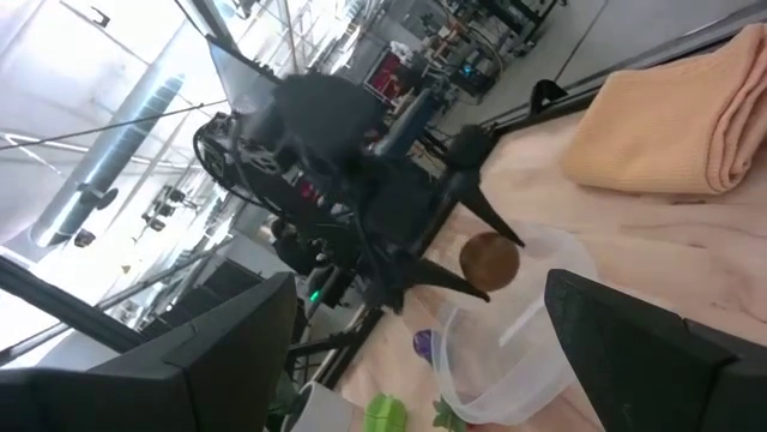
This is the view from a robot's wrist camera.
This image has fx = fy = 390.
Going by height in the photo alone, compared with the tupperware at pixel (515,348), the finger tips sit higher.
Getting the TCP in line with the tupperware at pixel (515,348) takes 0.111 m to the right and 0.185 m down.
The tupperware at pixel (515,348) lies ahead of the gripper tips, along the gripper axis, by 0.202 m.
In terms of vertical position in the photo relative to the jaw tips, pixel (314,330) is further down.
